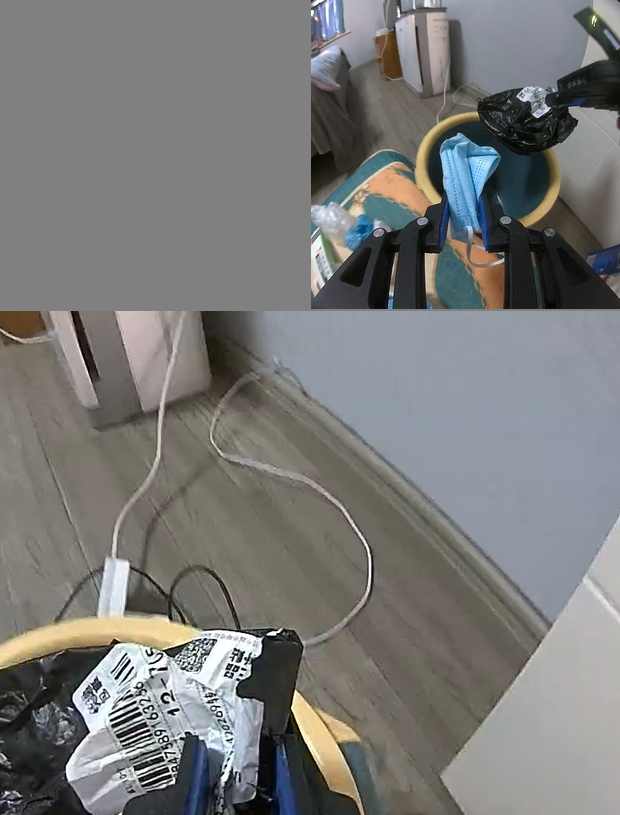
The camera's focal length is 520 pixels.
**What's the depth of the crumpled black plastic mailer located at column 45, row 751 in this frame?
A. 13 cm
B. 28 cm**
A

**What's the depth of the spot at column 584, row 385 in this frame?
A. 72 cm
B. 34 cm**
B

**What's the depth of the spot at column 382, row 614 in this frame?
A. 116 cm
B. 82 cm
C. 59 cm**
C

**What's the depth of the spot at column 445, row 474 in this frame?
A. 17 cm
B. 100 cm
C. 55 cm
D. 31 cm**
C

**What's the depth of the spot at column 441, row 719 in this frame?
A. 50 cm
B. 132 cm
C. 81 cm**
A

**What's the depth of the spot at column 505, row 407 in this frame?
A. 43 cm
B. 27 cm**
A

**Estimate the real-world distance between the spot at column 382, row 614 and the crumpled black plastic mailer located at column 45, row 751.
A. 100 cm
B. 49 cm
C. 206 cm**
B

